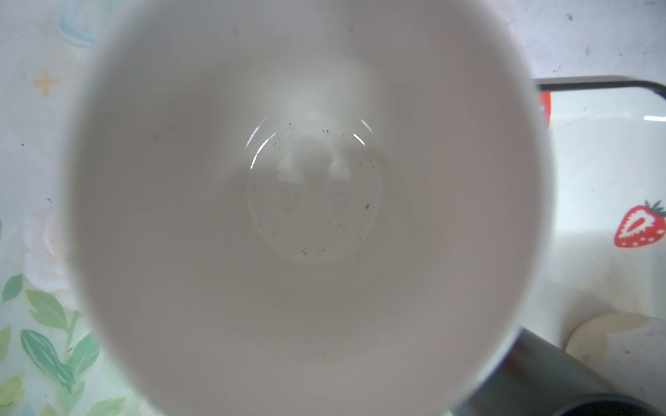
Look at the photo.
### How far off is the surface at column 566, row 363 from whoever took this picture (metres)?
0.122 m.

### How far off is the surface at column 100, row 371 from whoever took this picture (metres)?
0.210 m.

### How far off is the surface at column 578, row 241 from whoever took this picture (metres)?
0.193 m.

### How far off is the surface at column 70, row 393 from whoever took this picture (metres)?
0.211 m.

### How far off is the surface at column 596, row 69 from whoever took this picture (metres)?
0.198 m.

